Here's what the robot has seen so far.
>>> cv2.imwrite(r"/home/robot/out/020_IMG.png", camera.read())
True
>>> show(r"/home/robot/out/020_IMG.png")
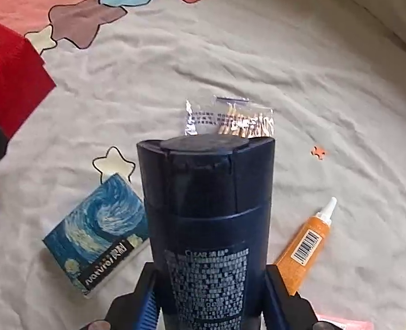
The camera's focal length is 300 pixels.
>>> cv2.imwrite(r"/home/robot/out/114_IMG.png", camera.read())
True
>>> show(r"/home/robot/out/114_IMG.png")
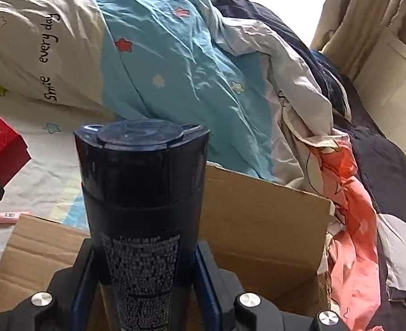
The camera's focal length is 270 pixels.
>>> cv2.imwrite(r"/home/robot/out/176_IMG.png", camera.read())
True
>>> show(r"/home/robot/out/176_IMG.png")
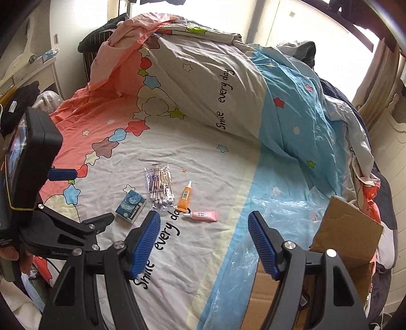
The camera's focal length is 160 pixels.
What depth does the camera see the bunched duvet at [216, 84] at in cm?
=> 40.0 centimetres
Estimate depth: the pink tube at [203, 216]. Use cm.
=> 32.6 centimetres
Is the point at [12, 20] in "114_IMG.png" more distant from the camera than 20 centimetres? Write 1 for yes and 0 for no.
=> 1
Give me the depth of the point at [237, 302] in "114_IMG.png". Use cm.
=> 7.7 centimetres
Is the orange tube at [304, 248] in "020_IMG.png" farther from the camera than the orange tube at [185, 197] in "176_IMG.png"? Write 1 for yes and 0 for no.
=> 0
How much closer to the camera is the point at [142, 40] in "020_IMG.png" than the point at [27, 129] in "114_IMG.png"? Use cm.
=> 21.6 centimetres
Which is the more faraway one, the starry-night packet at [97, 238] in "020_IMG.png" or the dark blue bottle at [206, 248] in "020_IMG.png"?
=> the starry-night packet
